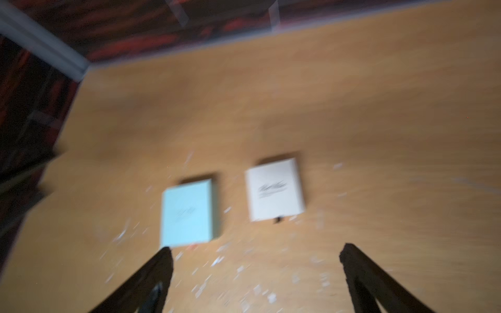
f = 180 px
the drawer-style jewelry box seen at (273, 190) fingertip range: 19 centimeters
range to the pale teal box seen at (186, 214) from gripper tips: 24 centimeters
